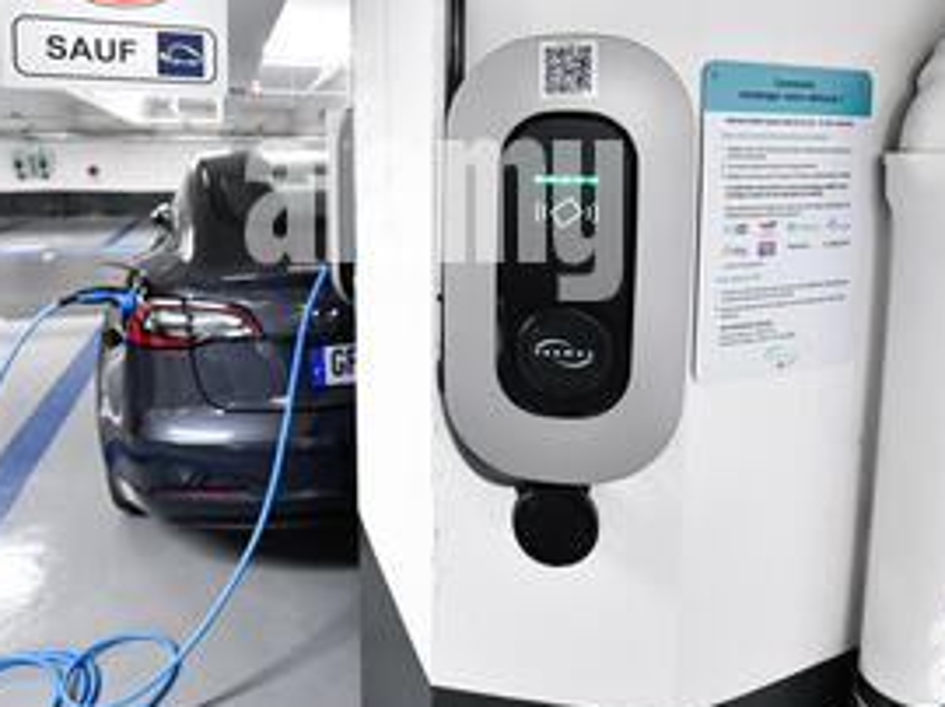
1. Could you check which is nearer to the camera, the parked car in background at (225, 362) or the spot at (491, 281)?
spot at (491, 281)
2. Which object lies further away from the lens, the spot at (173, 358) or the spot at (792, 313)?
spot at (173, 358)
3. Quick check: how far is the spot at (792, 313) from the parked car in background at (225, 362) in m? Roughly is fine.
2.0
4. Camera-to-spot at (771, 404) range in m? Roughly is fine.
1.9
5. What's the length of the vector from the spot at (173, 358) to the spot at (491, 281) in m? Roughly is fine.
1.8
